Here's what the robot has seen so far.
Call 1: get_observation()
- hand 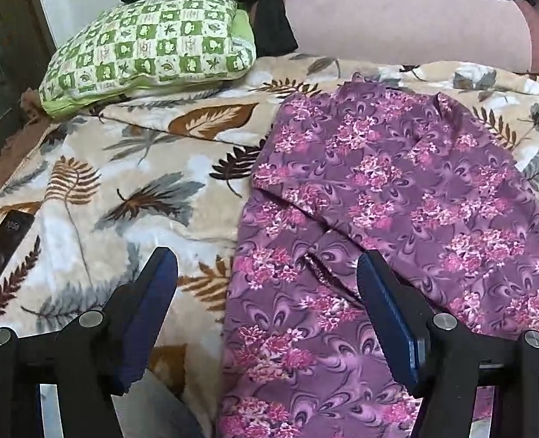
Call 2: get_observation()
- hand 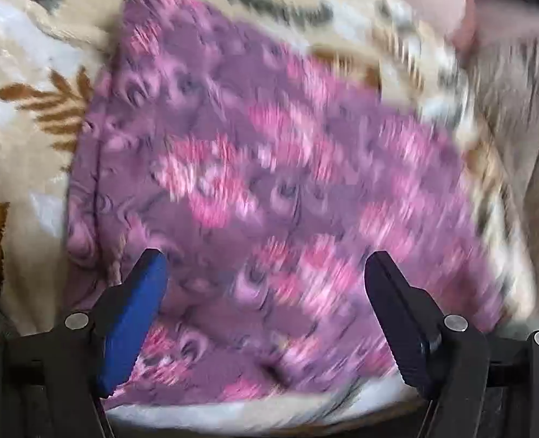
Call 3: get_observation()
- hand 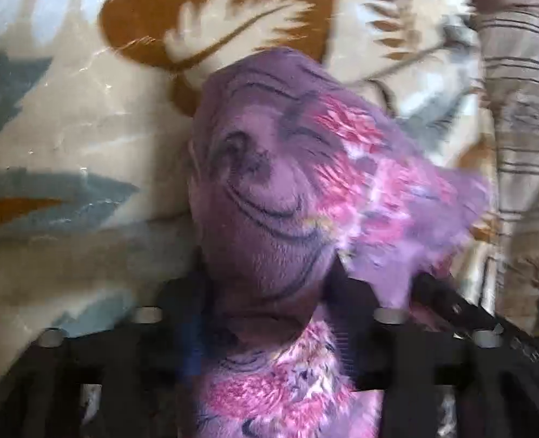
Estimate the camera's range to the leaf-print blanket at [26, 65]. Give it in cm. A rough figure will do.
10 centimeters.
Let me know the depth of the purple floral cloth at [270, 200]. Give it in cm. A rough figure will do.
9 centimeters.
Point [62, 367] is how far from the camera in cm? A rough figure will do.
6 centimeters.
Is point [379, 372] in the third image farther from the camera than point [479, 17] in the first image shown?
No.
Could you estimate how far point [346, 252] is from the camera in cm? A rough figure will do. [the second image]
24 centimeters.
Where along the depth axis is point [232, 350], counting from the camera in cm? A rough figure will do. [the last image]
11 centimeters.
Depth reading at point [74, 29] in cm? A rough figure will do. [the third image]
11 centimeters.
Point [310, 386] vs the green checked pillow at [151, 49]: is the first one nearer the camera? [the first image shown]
Yes.
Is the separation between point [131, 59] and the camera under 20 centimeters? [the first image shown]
No.
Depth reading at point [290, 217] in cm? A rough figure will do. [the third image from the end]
40 centimeters.
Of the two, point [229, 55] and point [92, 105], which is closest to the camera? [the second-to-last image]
Point [92, 105].
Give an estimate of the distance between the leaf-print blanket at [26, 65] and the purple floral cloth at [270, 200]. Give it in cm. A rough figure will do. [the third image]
11 centimeters.
